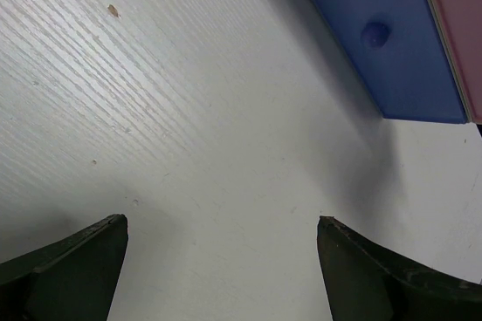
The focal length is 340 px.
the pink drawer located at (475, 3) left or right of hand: right
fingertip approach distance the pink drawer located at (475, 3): 0.118 meters
